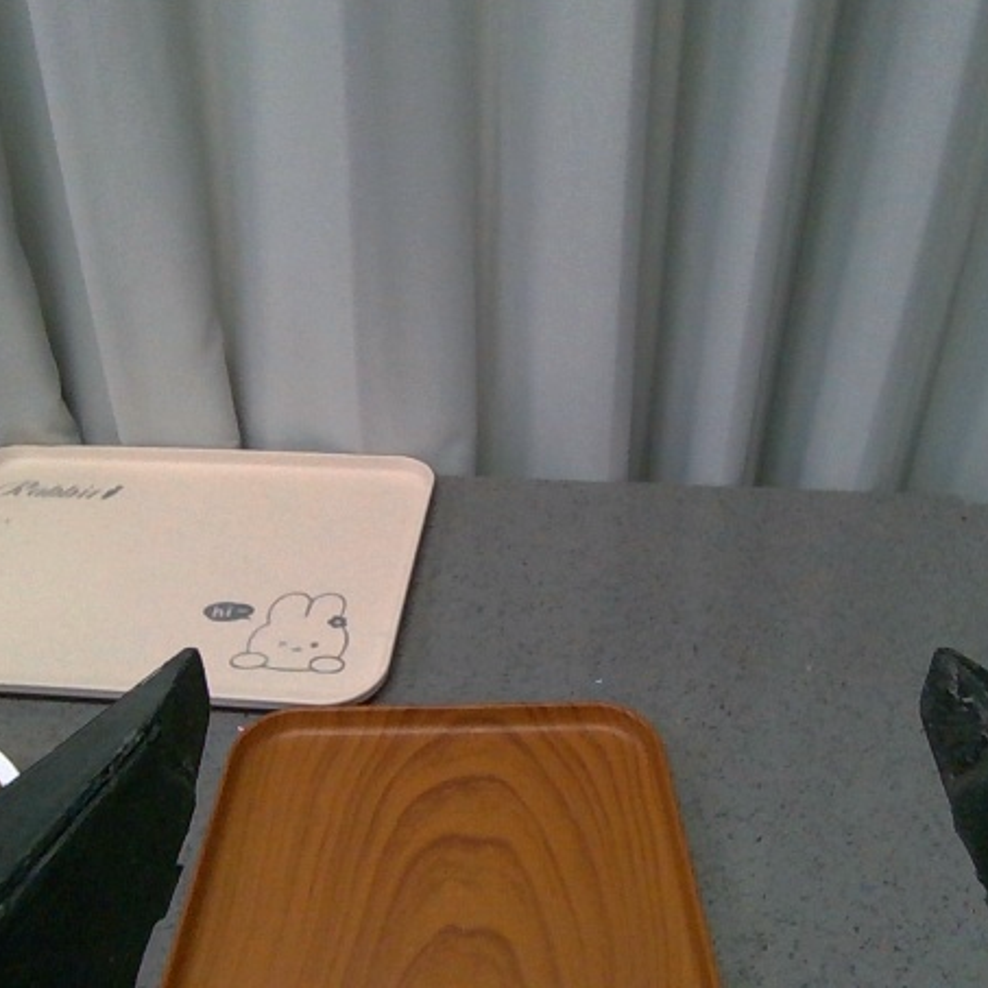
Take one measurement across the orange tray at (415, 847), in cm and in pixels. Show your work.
Actual size: about 22.0 cm
Opposite edges: (203, 846), (685, 846)
Size in the image = 685 - 203 = 482 px
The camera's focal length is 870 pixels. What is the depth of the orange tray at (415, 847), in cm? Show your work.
Distance from the camera = focal length * actual size / size in the image = 870 * 22.0 / 482 = 39.7 cm
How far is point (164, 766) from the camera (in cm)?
8.4
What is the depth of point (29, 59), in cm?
55.9
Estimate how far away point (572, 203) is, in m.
0.584
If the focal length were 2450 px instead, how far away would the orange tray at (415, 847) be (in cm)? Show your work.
Distance from the camera = focal length * actual size / size in the image = 2450 * 22.0 / 482 = 111.8 cm
